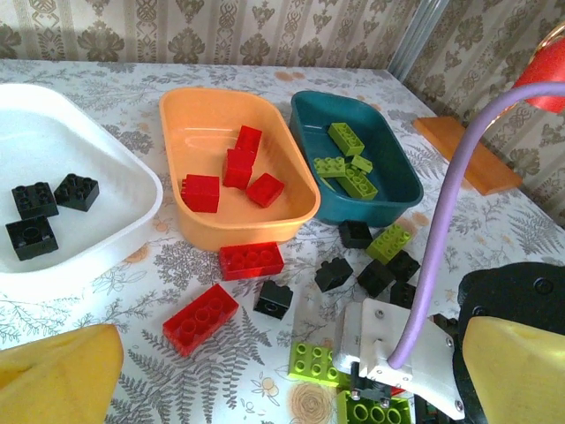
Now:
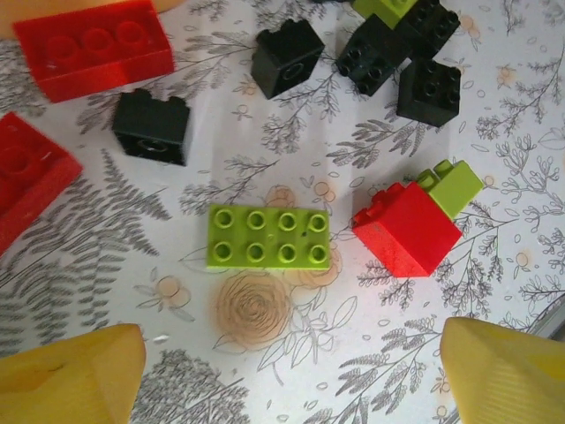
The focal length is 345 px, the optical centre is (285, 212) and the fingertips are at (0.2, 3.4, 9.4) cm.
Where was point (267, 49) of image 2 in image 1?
[327, 269]
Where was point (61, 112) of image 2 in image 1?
[225, 285]
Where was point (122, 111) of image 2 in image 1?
[265, 289]
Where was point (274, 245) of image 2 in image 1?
[325, 368]
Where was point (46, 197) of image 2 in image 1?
[219, 325]
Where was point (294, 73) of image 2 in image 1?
[337, 281]
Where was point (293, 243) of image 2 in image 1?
[335, 368]
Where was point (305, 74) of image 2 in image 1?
[342, 282]
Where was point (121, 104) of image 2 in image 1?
[264, 285]
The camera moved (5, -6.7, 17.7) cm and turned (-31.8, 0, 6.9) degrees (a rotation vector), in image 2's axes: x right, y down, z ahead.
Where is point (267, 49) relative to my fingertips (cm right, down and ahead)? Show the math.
In image 1: (327, 269)
Lens distortion: small
Without the rotation = (327, 269) rotated by (31.8, 0, -6.9) degrees = (325, 64)
Shift in x = 325 - 267 = 58 px
Pixels from centre = 325 - 285 = 40 px
Depth = (focal length × move right - pixels from centre × move ahead) / shift = (345 × 5 - 40 × 17.7) / 58 = (1725 - 708) / 58 = 1017 / 58 = 17.5 cm
Right of the camera = (x - centre x) × depth / focal length = (267 - 285) × 17.5 / 345 = -0.9 cm
Down from the camera = (y - centre y) × depth / focal length = (49 - 212) × 17.5 / 345 = -8.3 cm
Offset = (right, down, depth) - fingertips = (-0.9, -8.3, 17.5) - (0.2, 3.4, 9.4) = (-1.1, -11.7, 8.1) cm
Between the fingers? no
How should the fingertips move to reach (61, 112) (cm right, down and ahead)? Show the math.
In image 1: (225, 285)
Lens distortion: small
Without the rotation = (225, 285) rotated by (31.8, 0, -6.9) degrees = (220, 95)
Shift in x = 220 - 61 = 159 px
Pixels from centre = 220 - 285 = -65 px
Depth = (focal length × move right - pixels from centre × move ahead) / shift = (345 × 5 - (-65) × 17.7) / 159 = (1725 - (-1150.5)) / 159 = 2875.5 / 159 = 18.1 cm
Right of the camera ≈ -11.9 cm
Down from the camera ≈ -5.3 cm
Offset = (right, down, depth) - fingertips = (-11.9, -5.3, 18.1) - (0.2, 3.4, 9.4) = (-12.1, -8.7, 8.7) cm
Between the fingers? no
